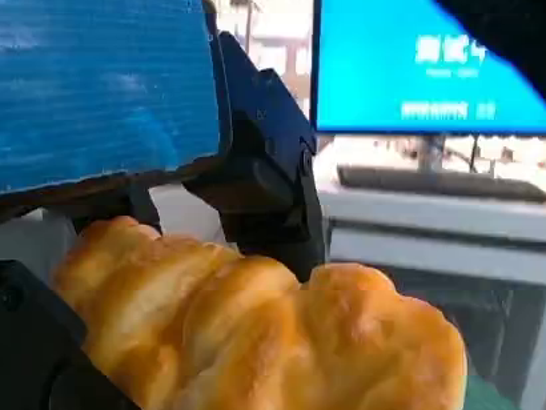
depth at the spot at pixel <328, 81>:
1222 mm.
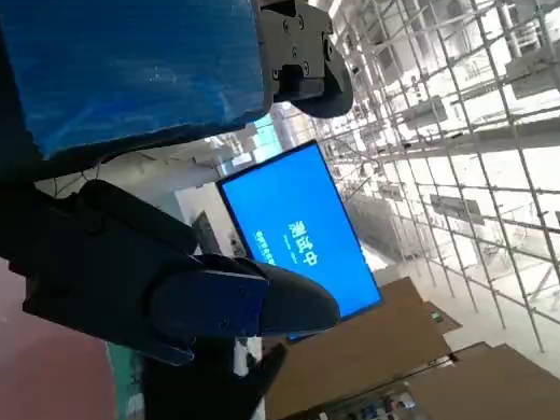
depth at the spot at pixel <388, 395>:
3559 mm.
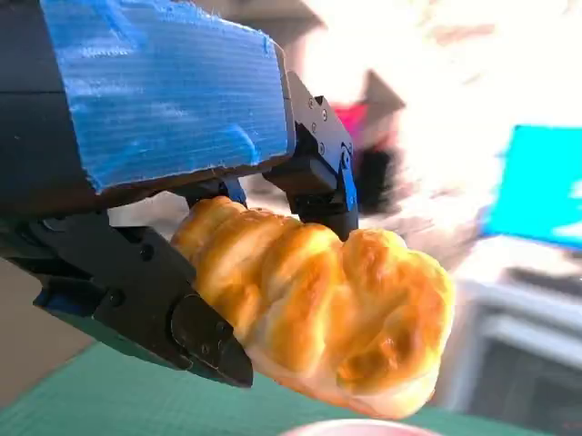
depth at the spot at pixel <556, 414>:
1102 mm.
